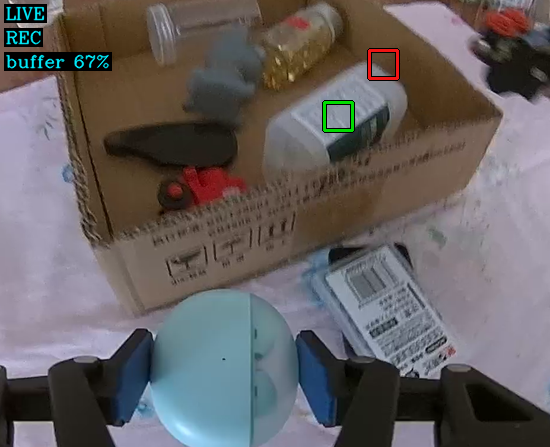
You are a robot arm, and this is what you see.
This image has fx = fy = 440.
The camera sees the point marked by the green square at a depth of 9.1 inches.
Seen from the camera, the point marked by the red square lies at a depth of 13.5 inches.
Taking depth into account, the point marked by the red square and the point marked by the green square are 5.8 inches apart.
